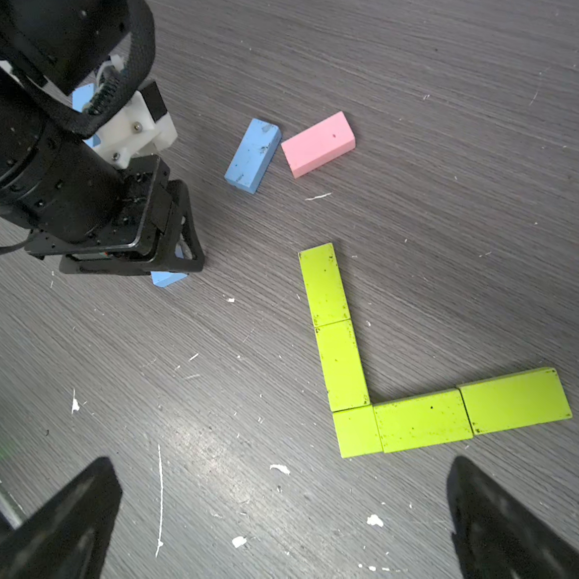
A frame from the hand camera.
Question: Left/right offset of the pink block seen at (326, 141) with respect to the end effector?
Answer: right 2.9 cm

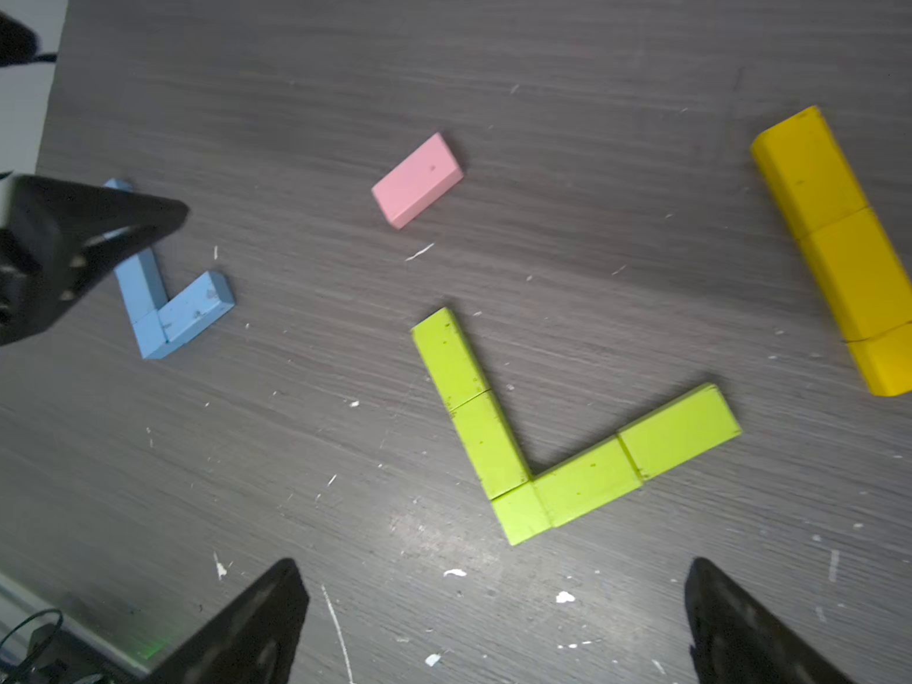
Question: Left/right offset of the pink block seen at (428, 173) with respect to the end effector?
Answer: left 5.4 cm

